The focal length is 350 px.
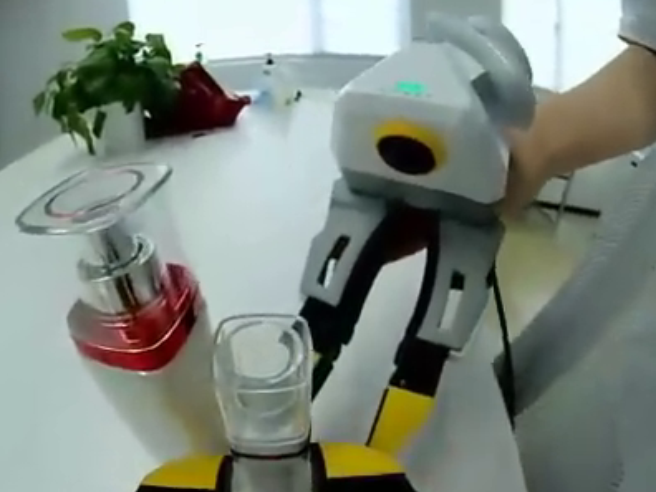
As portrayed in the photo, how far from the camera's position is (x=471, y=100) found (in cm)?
10.9

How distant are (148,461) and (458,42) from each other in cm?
26.9

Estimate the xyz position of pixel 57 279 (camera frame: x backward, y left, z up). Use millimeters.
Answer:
(-301, 294, -30)

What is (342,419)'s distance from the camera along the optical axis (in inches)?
7.87

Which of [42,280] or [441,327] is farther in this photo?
[42,280]

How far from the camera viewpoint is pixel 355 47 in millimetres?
2020

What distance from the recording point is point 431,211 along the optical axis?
16.7 centimetres

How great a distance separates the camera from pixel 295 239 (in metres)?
0.382

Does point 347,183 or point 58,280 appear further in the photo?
point 58,280

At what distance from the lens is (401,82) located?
11.8 centimetres

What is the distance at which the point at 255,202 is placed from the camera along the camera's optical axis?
460 millimetres

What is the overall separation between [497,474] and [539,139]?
0.209 m

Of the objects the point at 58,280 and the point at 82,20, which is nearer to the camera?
the point at 58,280

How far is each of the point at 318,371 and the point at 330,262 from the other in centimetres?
5.4

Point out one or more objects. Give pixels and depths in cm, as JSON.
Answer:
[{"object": "red-collared bottle", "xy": [123, 284], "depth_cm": 7.9}]

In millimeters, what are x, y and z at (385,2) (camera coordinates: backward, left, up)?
(-1859, -444, 1567)

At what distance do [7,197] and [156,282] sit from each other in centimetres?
81.3

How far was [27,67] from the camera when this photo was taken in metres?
1.600
